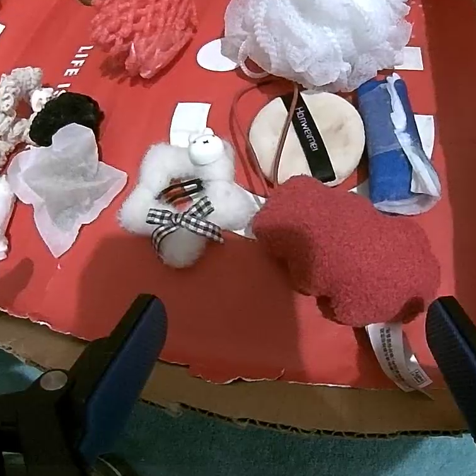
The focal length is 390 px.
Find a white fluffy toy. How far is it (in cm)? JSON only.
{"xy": [200, 168], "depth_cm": 16.7}
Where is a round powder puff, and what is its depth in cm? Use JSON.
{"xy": [336, 120], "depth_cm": 17.4}
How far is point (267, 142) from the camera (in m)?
0.175
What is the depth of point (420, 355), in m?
0.136
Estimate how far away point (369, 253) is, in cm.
12.8
